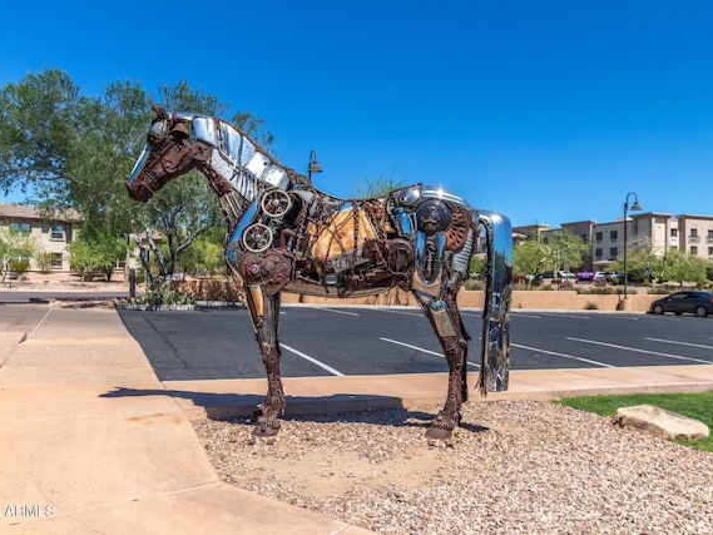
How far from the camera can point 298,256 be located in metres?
5.21

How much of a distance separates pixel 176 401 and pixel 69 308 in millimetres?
17596

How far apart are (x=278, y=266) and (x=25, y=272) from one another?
5605cm

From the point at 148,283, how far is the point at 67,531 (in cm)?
2202

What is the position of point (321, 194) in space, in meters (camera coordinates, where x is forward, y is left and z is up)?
(5.36, 0.33, 0.68)

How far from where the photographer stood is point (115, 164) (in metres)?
20.3

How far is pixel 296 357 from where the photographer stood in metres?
10.5

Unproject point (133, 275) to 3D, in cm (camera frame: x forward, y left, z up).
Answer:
(2612, 1012, -34)

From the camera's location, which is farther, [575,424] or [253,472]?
[575,424]

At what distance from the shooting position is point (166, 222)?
72.3 ft

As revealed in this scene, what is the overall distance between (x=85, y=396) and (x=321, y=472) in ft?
11.4

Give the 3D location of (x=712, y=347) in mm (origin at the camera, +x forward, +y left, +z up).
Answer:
(14162, -8935, -2014)

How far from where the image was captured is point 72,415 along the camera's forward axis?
5556mm

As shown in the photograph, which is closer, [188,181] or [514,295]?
[188,181]

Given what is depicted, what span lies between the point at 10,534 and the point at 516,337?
1388 centimetres

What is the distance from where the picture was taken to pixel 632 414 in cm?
603

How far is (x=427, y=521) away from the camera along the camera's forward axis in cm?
344

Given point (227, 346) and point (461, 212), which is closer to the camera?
point (461, 212)

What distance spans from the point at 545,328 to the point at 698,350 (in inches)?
225

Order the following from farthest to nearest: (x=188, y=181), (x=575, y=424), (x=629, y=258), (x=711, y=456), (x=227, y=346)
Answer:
(x=629, y=258) > (x=188, y=181) > (x=227, y=346) > (x=575, y=424) > (x=711, y=456)

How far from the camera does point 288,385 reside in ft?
24.6

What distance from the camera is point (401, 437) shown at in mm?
5313

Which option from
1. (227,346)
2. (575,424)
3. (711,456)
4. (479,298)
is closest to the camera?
(711,456)
